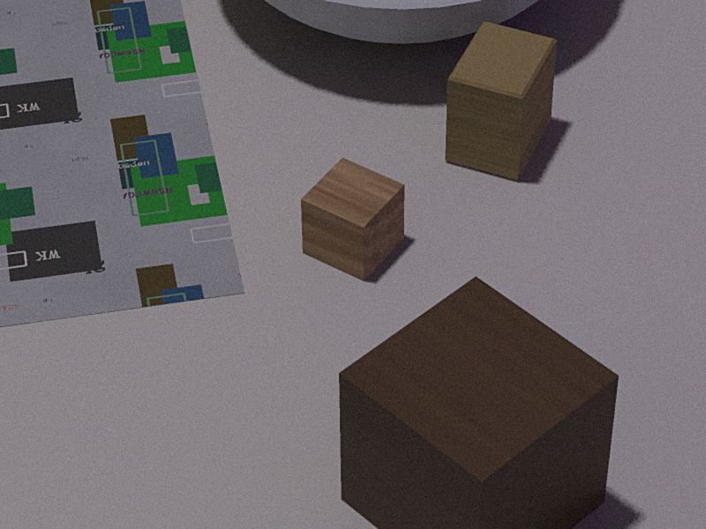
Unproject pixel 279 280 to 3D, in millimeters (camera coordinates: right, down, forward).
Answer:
(-25, 6, 745)

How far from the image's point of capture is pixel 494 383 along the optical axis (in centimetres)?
63.2

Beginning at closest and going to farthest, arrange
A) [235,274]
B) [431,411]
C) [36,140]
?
[431,411] < [235,274] < [36,140]

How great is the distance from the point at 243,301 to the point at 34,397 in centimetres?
7.9

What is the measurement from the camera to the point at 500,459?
0.612 meters

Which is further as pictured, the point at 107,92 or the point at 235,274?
the point at 107,92

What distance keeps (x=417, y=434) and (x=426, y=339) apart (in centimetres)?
3.7

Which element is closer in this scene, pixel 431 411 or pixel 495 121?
pixel 431 411

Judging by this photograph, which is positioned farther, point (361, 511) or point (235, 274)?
point (235, 274)

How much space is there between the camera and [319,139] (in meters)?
0.797

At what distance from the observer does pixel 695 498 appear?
2.215 feet

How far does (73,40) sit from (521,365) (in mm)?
281

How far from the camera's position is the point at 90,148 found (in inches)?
31.28

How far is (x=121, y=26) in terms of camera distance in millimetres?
845

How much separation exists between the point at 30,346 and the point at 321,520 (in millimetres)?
122

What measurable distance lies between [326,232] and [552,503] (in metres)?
0.141

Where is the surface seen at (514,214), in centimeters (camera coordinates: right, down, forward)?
(5.7, -1.8, 76.8)

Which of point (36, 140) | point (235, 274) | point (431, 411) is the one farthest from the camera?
point (36, 140)

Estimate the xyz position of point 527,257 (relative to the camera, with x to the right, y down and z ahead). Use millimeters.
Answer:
(60, -2, 752)

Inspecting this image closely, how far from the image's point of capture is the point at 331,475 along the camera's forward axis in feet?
2.240

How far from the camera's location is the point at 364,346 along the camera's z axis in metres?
0.723

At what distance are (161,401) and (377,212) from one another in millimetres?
97

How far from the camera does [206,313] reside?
28.90 inches
